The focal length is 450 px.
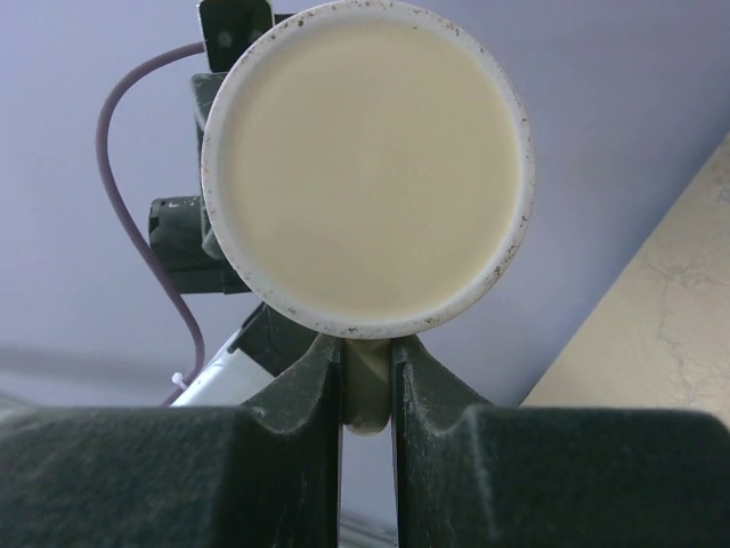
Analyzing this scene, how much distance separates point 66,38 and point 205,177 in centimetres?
54.5

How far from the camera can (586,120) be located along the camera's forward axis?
53.2 centimetres

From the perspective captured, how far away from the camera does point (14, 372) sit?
65.6 cm

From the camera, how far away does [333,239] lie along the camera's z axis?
4.21 inches

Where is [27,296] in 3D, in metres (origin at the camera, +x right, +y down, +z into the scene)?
(-0.474, 0.022, 0.608)

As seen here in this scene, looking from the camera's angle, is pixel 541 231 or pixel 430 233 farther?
pixel 541 231

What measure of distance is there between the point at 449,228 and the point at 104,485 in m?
0.091

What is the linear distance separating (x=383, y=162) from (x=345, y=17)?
1.35 inches

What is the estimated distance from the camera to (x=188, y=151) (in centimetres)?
53.6

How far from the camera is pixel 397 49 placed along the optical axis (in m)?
0.106

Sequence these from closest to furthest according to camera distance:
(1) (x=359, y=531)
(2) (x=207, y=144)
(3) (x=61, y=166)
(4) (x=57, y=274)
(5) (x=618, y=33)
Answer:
(2) (x=207, y=144) < (5) (x=618, y=33) < (3) (x=61, y=166) < (4) (x=57, y=274) < (1) (x=359, y=531)

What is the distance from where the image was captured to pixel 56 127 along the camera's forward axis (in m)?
0.526

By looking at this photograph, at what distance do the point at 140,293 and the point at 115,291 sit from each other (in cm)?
3.5

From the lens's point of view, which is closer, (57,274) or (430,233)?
(430,233)

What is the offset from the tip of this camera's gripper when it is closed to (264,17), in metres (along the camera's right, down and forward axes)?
(-0.062, -0.169, 0.110)

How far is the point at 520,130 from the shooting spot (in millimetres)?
108

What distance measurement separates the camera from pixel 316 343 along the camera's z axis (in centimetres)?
11.9

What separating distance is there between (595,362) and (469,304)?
50.5cm

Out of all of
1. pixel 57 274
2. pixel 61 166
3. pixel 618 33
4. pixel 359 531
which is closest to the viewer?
pixel 618 33

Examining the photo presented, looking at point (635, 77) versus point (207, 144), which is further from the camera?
point (635, 77)

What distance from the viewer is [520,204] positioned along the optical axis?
109 millimetres

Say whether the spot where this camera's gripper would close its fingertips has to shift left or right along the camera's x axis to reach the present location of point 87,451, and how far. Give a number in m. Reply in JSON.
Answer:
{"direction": "left", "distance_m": 0.020}

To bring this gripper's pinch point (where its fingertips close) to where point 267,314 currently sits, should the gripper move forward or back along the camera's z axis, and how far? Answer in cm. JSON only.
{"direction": "forward", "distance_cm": 16.6}

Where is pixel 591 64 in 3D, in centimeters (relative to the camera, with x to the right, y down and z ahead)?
(25.2, -24.8, 51.0)

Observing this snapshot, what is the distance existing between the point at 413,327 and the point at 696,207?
53.6 cm

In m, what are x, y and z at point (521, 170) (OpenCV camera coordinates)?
(0.036, -0.027, 0.109)

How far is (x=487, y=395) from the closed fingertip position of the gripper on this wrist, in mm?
580
